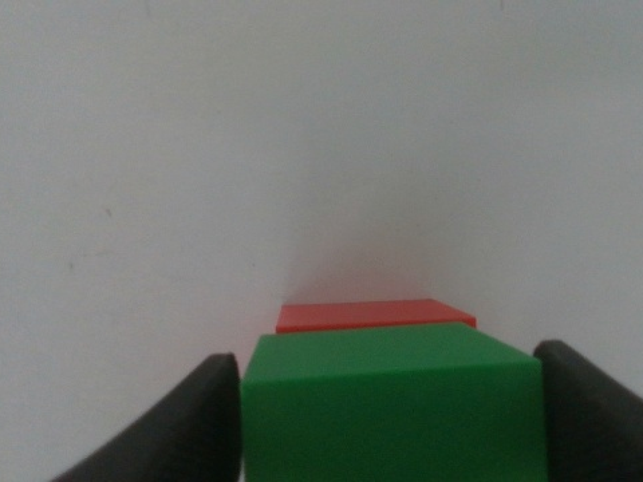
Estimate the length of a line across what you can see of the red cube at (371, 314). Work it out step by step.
Real size ~ 6.0 cm
Edges: (278, 318), (465, 312)
Size in the image = sqrt((465 - 278)**2 + (318 - 312)**2) = 187 px
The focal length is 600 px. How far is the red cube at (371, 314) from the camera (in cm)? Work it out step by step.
Distance from the camera = focal length * real size / size in the image = 600 * 6.0 / 187 = 19.3 cm
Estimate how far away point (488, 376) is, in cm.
10.9
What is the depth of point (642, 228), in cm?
20.7
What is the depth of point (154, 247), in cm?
18.9
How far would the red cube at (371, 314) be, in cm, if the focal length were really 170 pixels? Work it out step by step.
Distance from the camera = focal length * real size / size in the image = 170 * 6.0 / 187 = 5.5 cm
